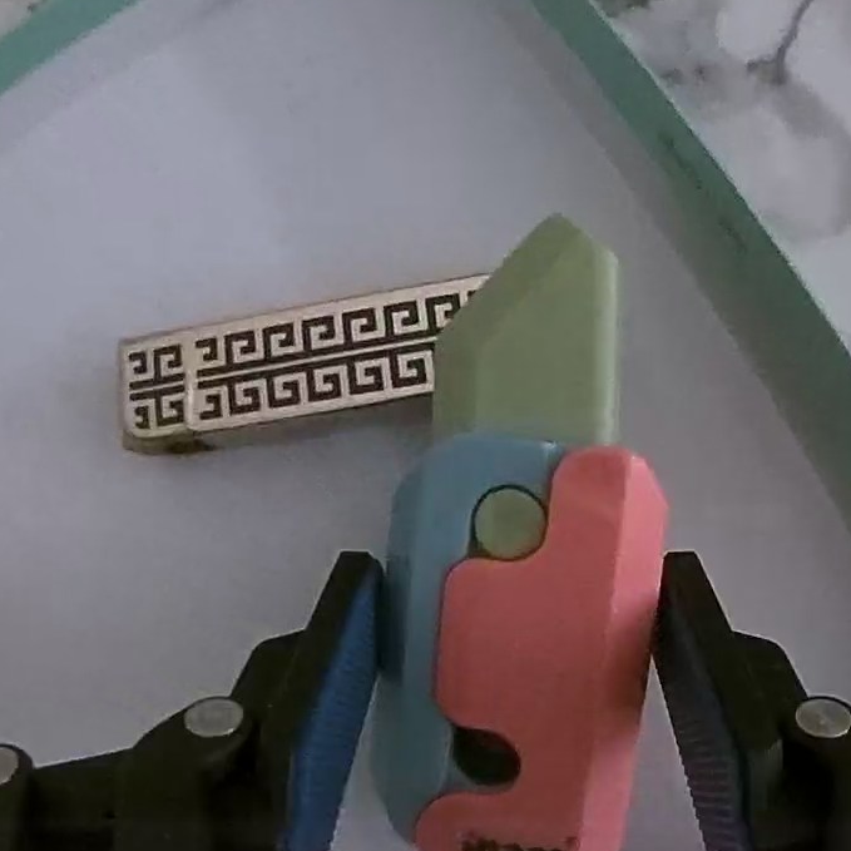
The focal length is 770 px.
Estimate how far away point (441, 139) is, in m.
0.154
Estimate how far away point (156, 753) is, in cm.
6.6
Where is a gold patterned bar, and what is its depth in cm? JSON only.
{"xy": [197, 387], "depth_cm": 12.8}
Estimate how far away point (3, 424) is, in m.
0.144
